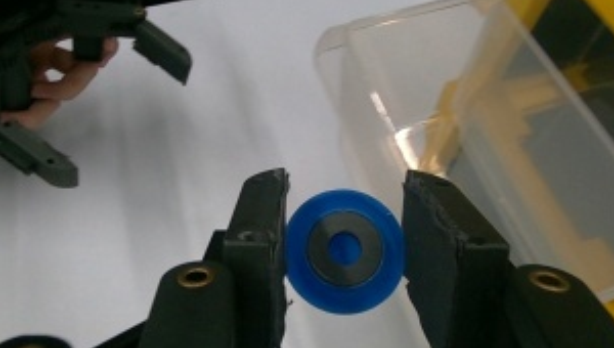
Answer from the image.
How far back from the lens is the surface at (68,316)? (Unit: cm)
30.2 cm

Depth reading at the surface at (379,271)? (Unit: cm)
8.5 cm

Who's closer to the camera, the surface at (598,29) or the surface at (89,109)?
the surface at (598,29)

